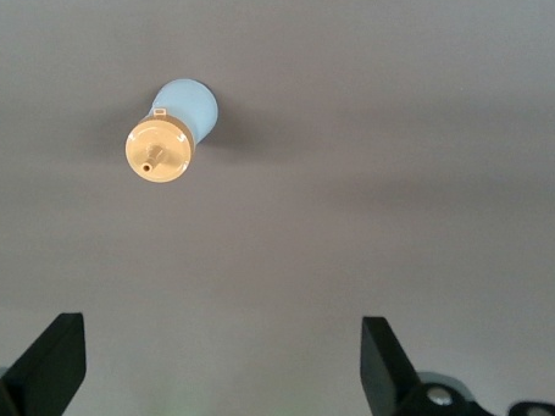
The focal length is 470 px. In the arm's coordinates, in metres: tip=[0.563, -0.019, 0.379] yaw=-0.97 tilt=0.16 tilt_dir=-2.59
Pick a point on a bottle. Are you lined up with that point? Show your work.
Bottle: at (171, 133)
Where the gripper would land: (247, 114)
Error right in the picture ≈ -0.058 m
Error up in the picture ≈ 0.017 m (measured parallel to the ground, though from here the point appears below the landing spot)
Picture right, in the arm's axes = (cos(yaw), sin(yaw)) = (cos(-0.97), sin(-0.97)) = (0.565, -0.825)
Picture up, in the arm's axes = (-sin(yaw), cos(yaw)) = (0.825, 0.565)
Move = error right × picture right + error up × picture up = -0.058 × (0.565, -0.825) + 0.017 × (0.825, 0.565) = (-0.019, 0.057) m
Goal = tip + move = (0.563, -0.019) + (-0.019, 0.057) = (0.544, 0.038) m
Distance to move = √((-0.019)² + 0.057²) = 0.060 m
Lined up (within 0.02 m)? 0.060 ≥ 0.02, so no
